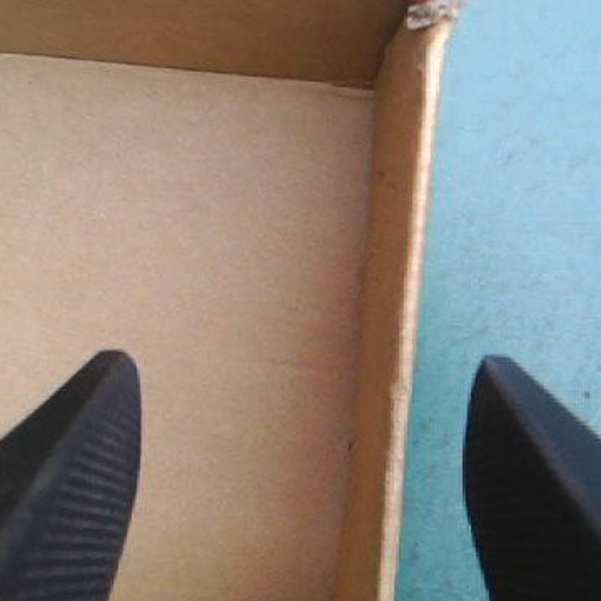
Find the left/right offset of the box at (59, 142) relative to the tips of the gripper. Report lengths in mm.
81 left
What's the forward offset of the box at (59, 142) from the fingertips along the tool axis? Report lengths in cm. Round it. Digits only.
16
